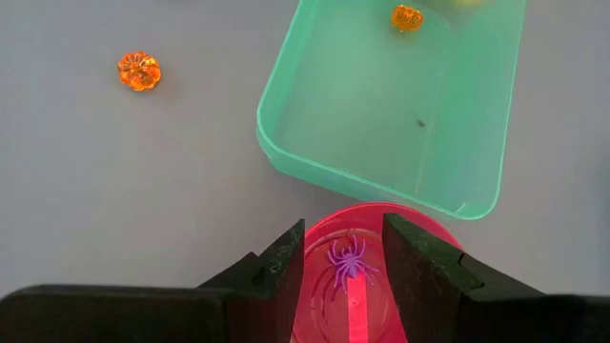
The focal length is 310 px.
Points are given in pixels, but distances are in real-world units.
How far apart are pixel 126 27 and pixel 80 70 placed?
4.0 cm

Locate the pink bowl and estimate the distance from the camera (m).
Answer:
[326,303], 0.190 m

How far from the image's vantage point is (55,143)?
177mm

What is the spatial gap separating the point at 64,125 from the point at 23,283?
89mm

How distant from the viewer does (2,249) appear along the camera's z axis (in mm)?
163

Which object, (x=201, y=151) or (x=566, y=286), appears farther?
(x=566, y=286)

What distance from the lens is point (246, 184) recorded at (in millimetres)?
197

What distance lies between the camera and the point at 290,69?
0.215 meters

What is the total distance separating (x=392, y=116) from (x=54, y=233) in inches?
8.84

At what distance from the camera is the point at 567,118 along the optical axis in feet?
0.874

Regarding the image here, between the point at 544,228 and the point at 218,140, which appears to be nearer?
the point at 218,140

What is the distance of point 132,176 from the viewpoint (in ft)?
0.600

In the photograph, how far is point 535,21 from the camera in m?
0.279

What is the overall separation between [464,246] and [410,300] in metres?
0.169

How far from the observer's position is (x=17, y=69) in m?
0.179

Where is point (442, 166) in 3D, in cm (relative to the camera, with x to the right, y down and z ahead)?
(9.4, -0.6, 21.5)

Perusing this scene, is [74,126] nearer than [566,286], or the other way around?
[74,126]

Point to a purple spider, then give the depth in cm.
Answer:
[348, 259], 19.4 cm

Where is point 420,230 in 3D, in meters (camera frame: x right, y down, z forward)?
(0.032, 0.016, 0.088)

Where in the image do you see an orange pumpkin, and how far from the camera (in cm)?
(140, 70), 18.8 cm
